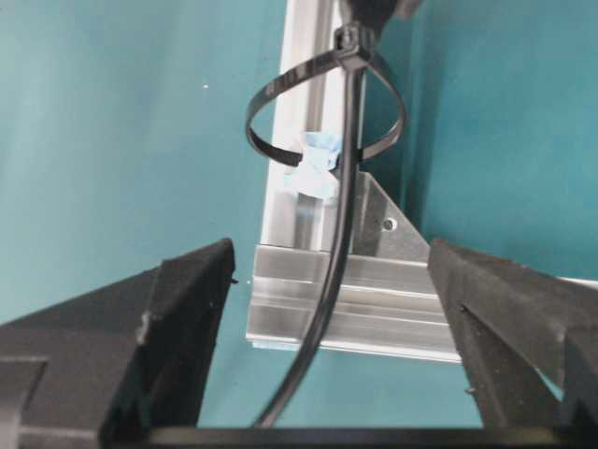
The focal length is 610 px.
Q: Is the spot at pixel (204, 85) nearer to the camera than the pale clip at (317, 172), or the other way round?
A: the pale clip at (317, 172)
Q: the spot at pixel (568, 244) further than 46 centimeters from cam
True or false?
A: false
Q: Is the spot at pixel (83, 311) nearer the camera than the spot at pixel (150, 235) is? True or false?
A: true
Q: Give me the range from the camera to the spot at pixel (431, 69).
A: 24.4 centimeters
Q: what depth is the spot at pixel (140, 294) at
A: 9.5 centimeters
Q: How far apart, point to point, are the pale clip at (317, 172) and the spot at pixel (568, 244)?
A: 10.4 centimeters
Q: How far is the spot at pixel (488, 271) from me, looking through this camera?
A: 11.5 centimeters
